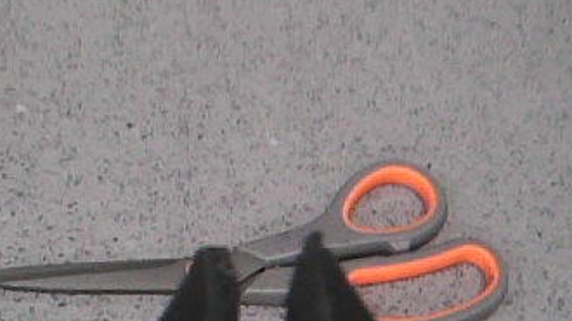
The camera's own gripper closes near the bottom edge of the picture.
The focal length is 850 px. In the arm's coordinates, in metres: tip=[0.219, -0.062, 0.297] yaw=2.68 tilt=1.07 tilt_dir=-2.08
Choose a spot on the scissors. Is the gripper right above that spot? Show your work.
Scissors: pixel (267, 275)
Where the gripper would land: (263, 309)
Offset right in the image ≈ 0.025 m
Offset up in the image ≈ 0.101 m
Image right, in the arm's axes = (cos(yaw), sin(yaw)) = (cos(2.68), sin(2.68)) = (-0.895, 0.445)
Image up, in the arm's axes = (-sin(yaw), cos(yaw)) = (-0.445, -0.895)
Move = offset right · image right + offset up · image up = 0.025 · (-0.895, 0.445) + 0.101 · (-0.445, -0.895) = (-0.067, -0.079) m
Target = tip + move = (0.219, -0.062) + (-0.067, -0.079) = (0.152, -0.141) m
Distance to move = √((-0.067)² + (-0.079)²) = 0.104 m
Lined up (within 0.02 m)? 0.104 ≥ 0.02, so no
